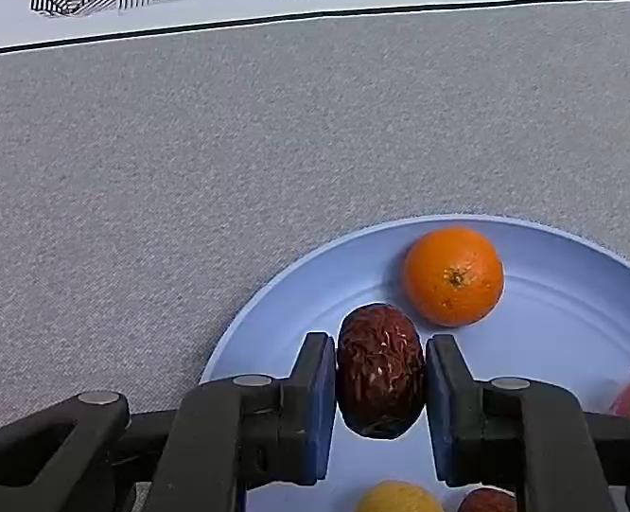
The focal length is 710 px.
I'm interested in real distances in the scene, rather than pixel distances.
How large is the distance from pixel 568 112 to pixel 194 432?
316 millimetres

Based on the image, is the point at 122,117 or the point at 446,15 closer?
the point at 122,117

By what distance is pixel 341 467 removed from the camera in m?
0.24

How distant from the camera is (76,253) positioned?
29.0 centimetres

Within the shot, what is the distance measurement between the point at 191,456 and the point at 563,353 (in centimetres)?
20.9

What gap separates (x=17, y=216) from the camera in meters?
0.30

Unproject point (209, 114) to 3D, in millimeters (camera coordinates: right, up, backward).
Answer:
(-53, 69, -340)

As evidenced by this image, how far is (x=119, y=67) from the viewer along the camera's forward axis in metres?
0.36

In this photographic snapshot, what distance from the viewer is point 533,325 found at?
0.878 feet

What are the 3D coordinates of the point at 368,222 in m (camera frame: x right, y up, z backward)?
(0.023, 0.014, -0.306)

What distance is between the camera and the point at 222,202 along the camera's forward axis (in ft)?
1.02

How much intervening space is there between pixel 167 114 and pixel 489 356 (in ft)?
0.64

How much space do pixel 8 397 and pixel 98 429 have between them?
183 millimetres

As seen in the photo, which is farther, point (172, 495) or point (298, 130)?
point (298, 130)

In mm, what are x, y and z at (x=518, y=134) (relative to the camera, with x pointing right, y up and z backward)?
(102, 60, -340)

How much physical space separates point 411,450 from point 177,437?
166mm

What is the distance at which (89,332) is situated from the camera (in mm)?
268

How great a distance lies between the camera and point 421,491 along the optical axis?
0.21 metres

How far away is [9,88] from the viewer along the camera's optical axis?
34.8 centimetres

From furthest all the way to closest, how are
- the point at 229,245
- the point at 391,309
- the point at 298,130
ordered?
the point at 298,130
the point at 229,245
the point at 391,309

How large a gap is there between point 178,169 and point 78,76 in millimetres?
92

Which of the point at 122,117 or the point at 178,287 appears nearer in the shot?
the point at 178,287

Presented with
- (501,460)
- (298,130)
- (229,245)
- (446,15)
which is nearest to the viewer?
(501,460)
